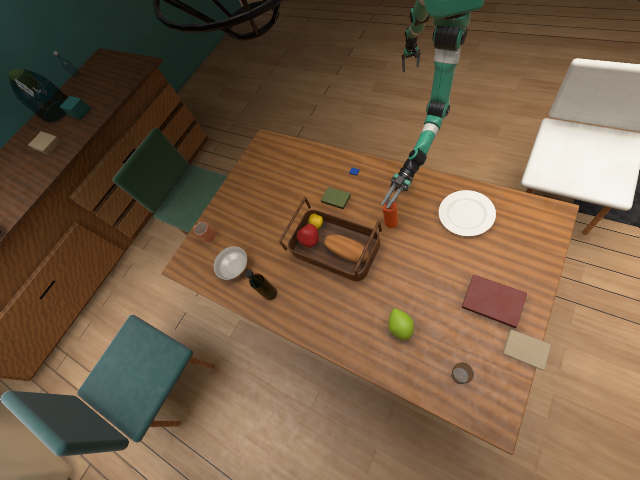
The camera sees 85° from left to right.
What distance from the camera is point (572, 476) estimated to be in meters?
1.759

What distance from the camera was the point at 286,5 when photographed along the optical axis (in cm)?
432.7

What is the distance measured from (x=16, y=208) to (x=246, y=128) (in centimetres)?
194.8

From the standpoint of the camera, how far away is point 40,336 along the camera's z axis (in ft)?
8.680

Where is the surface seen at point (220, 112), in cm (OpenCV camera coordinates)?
(-104.8, -134.3, 368.6)

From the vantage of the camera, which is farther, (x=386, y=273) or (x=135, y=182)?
(x=135, y=182)

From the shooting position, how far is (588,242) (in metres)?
2.247

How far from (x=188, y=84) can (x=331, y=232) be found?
10.618 ft

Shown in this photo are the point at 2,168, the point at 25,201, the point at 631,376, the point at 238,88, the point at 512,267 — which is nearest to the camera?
the point at 512,267

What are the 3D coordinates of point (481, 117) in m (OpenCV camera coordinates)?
(1.331, -1.010, 2.884)

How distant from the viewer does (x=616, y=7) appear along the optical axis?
308.5 centimetres

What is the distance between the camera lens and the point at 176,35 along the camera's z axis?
149.01 inches

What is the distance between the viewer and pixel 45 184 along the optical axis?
2384 millimetres

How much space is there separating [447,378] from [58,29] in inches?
149.51

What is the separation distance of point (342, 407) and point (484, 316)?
1113mm

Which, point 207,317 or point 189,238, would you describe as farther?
point 207,317

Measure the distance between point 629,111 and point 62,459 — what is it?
162.24 inches

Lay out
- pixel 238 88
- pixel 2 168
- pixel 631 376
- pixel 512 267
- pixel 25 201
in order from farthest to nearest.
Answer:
pixel 238 88, pixel 2 168, pixel 25 201, pixel 631 376, pixel 512 267

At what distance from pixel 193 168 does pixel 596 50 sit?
3461mm

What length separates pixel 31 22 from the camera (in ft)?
8.888

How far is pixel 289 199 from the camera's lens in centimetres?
201.1

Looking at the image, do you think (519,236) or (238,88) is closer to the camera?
(519,236)

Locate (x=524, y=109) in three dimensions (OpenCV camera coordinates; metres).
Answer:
(1.649, -1.052, 2.822)
